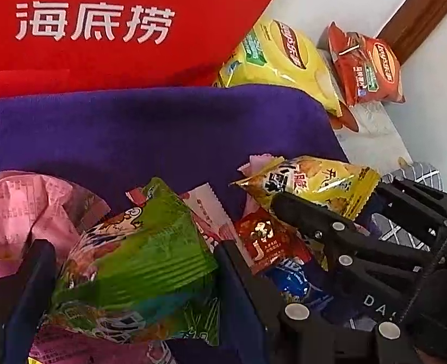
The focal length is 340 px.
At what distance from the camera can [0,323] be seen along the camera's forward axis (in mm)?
63

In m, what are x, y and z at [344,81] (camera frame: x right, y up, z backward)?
(0.181, 0.137, -0.449)

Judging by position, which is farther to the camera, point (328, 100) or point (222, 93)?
point (328, 100)

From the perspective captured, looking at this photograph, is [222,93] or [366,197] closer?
[366,197]

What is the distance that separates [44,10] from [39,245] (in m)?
0.13

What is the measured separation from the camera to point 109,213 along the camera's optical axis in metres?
0.21

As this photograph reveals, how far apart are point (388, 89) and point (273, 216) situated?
1.320ft

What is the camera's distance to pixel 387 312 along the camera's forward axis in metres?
0.13

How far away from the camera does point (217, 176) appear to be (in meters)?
0.27

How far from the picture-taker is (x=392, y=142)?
475 millimetres

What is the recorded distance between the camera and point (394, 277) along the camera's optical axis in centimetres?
14.0

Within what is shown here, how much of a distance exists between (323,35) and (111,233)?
0.49 meters

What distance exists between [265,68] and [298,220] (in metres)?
0.17

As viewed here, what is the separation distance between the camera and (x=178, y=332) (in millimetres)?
114

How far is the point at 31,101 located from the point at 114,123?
0.202ft

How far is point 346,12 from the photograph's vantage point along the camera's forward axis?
0.46 meters

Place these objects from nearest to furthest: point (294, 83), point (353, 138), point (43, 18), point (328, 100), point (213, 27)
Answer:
point (43, 18) → point (213, 27) → point (294, 83) → point (328, 100) → point (353, 138)

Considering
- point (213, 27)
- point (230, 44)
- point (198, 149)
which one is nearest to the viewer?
point (213, 27)

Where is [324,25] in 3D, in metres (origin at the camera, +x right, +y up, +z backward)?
(0.167, 0.229, -0.458)

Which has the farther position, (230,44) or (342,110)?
(342,110)

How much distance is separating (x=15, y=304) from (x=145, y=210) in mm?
57

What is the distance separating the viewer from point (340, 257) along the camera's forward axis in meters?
0.15

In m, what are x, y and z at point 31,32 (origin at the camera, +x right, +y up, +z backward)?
(-0.104, 0.085, -0.152)
